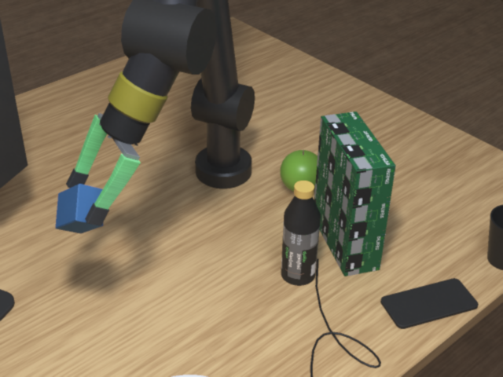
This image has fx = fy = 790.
<question>What's the distance to the bottle at (300, 236) from the camera position? (in feet) Return JSON.</question>
<answer>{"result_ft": 4.0}</answer>
<question>How much more depth does the box at (353, 192) have than the block at (76, 208)? (in feet) Return JSON.</question>
<answer>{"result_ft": 0.5}</answer>
<question>Need depth of point (241, 96) from the camera. (in feet) Return JSON.</question>
<answer>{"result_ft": 4.5}</answer>
<question>Let me know the depth of point (217, 49). (in feet) Return JSON.</question>
<answer>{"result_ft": 4.3}</answer>
<question>depth from camera for point (375, 174)
(in feet) Return JSON.</question>
<answer>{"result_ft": 3.9}</answer>
<question>Is the separation between point (435, 284) and the camera under 7 ft? Return JSON.</question>
<answer>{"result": true}</answer>
